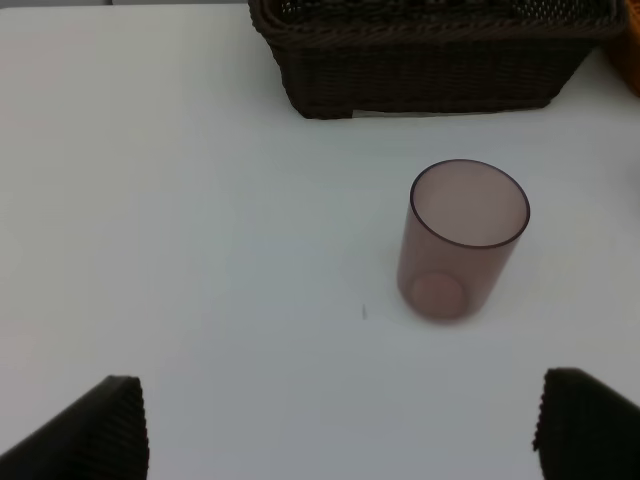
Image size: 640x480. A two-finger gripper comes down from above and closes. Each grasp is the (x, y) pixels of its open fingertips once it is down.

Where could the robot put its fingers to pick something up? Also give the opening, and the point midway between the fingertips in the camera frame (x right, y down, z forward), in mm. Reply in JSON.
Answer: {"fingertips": [[388, 208], [533, 255]], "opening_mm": 90, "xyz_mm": [81, -8, 368]}

